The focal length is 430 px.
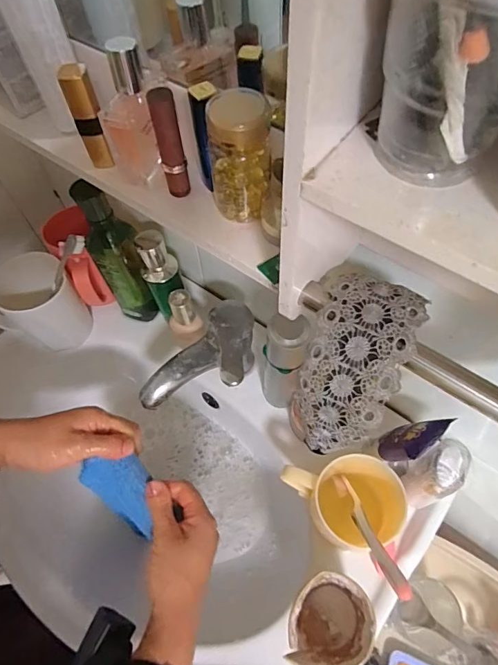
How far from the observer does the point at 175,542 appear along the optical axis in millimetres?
382

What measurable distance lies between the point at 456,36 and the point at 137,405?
1.879 feet

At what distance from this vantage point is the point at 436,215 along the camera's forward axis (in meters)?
0.18

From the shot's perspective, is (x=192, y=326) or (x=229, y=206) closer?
(x=229, y=206)

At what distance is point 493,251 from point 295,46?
0.11 m

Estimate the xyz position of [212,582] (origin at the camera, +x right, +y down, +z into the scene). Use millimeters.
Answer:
(-44, 305, 515)

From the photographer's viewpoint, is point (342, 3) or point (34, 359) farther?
point (34, 359)

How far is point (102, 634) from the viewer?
13.52 inches

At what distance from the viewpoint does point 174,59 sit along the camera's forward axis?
35.7 centimetres

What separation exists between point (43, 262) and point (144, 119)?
0.28 metres

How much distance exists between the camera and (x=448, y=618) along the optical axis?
570 millimetres

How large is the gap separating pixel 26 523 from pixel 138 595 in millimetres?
152

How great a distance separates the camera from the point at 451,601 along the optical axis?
57.9 centimetres

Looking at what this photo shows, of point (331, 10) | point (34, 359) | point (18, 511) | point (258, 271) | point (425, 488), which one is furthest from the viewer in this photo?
point (34, 359)

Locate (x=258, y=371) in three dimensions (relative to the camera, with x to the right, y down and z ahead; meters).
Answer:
(0.013, 0.053, 0.563)

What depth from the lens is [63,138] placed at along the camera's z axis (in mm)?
405

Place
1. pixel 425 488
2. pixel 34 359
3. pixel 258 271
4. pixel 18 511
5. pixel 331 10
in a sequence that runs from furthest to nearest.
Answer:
pixel 34 359, pixel 18 511, pixel 425 488, pixel 258 271, pixel 331 10

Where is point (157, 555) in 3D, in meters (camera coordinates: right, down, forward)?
(-0.081, 0.198, 0.374)

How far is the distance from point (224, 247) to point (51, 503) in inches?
15.34

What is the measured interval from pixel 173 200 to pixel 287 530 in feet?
1.37

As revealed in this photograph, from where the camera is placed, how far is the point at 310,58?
0.499ft

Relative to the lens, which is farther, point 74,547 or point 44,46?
point 74,547

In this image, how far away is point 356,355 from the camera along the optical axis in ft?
0.86
